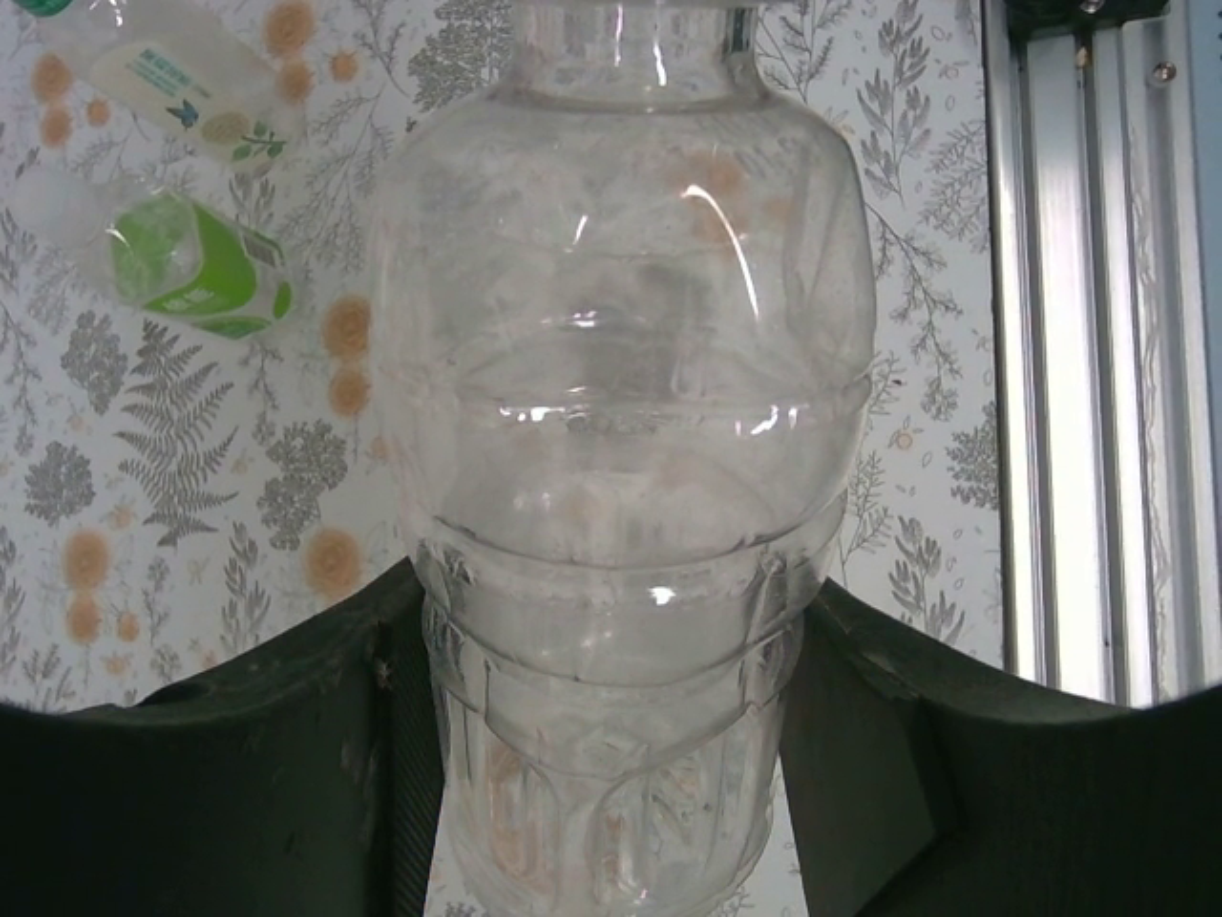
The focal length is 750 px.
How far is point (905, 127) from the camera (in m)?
0.40
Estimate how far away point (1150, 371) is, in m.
0.36
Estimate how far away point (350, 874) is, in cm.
8.4
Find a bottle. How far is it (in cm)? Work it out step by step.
Location: (159, 253)
Edges: (132, 307), (174, 192)
Apparent span = sqrt((174 - 132)^2 + (307 - 192)^2) = 122 px
Actual span ≈ 6.4 cm
Distance from the camera = focal length * actual span / apparent span = 750 * 6.4 / 122 = 39.3 cm
